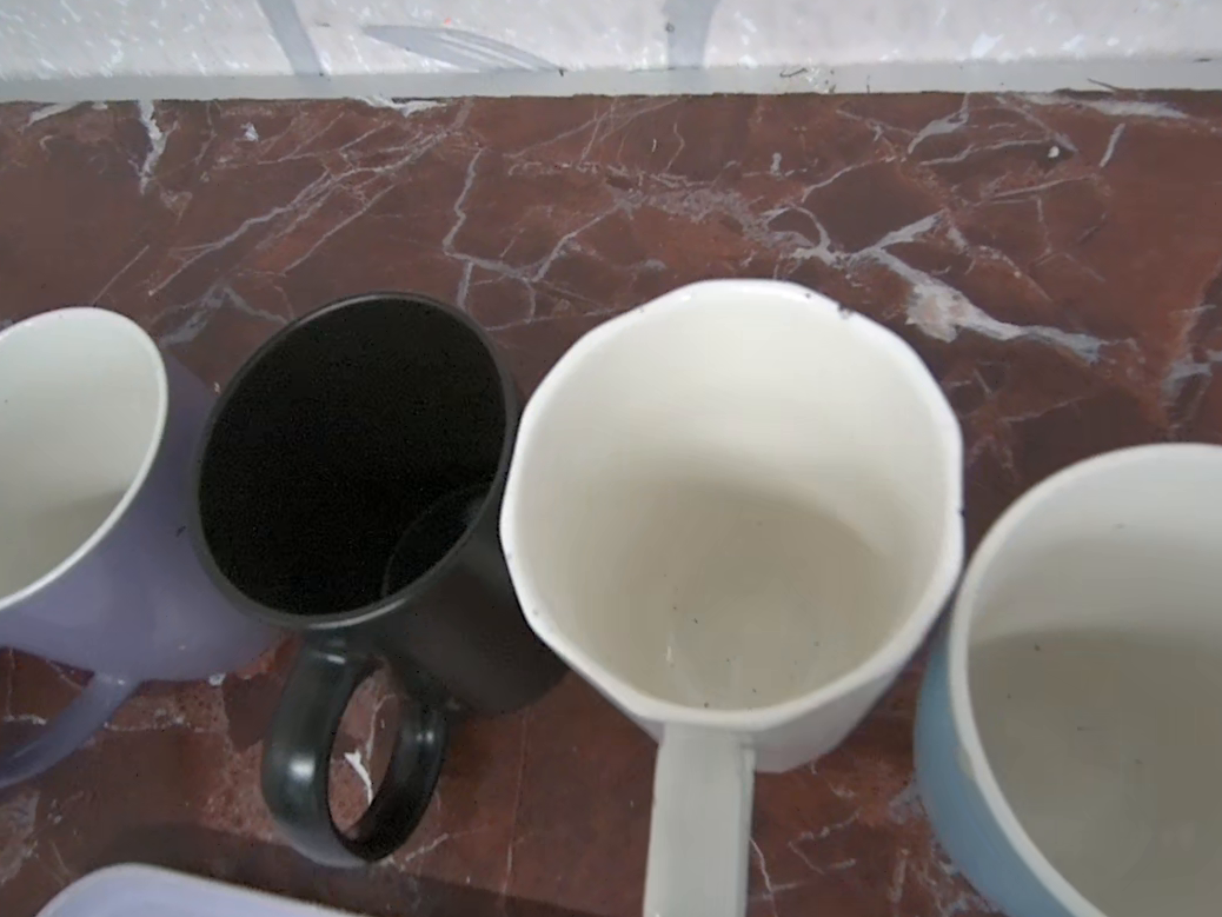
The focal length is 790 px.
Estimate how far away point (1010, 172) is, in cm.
30.0
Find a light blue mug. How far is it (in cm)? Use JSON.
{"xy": [1150, 600], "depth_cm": 16.5}
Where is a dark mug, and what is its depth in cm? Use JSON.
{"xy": [365, 418], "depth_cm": 22.5}
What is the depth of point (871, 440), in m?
0.164
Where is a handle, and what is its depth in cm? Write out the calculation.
Location: (703, 771)
Edge pixels: (648, 854), (748, 862)
Apparent size = √((748 - 648)² + (862 - 854)²) = 100 px
Real size ≈ 1.7 cm
Distance = focal length × real size / apparent size = 790 × 1.7 / 100 = 13.4 cm
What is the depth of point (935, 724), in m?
0.142
